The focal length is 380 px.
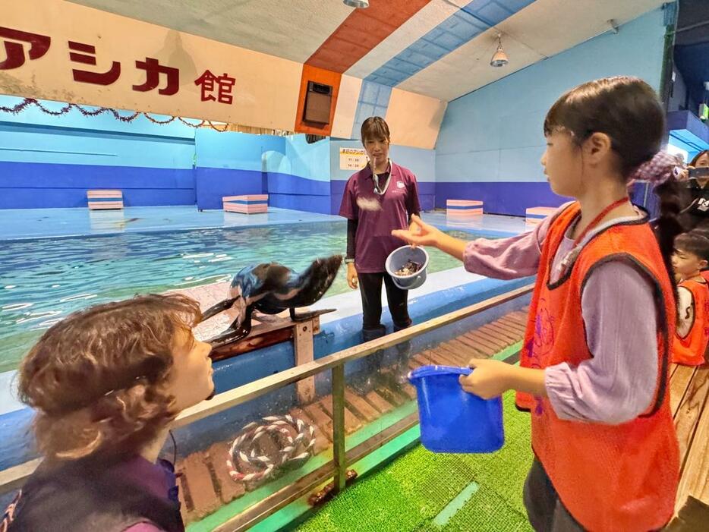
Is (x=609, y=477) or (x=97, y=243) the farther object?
(x=97, y=243)

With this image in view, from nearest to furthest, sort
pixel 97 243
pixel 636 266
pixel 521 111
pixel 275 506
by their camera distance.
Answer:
pixel 636 266 → pixel 275 506 → pixel 97 243 → pixel 521 111

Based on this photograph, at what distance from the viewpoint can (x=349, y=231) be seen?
2.64 m

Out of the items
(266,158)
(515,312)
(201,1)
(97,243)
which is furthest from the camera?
(266,158)

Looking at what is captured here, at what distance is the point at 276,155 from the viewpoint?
49.2ft

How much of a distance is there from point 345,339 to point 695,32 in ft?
34.1

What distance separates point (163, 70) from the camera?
5695 millimetres

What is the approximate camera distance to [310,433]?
6.45ft

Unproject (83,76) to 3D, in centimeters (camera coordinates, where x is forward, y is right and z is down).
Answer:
(507, -366, -257)

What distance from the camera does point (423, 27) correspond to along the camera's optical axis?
723 centimetres

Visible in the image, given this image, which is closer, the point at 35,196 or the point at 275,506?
the point at 275,506

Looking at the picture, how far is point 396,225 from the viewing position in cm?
248

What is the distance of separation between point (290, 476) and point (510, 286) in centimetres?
355

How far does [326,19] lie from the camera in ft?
19.9

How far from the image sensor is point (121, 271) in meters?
5.00

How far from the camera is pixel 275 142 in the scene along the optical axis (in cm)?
1485

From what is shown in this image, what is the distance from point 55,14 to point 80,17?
10.0 inches

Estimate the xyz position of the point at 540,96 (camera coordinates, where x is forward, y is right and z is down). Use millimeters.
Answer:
(10461, 5174, -4719)

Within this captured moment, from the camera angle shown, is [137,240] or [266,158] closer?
[137,240]

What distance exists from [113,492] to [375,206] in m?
2.10

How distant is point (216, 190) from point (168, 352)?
1540 centimetres

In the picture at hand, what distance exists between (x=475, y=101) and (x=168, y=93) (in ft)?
31.2

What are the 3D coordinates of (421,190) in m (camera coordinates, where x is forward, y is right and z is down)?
(13.70, 2.45, -2.77)
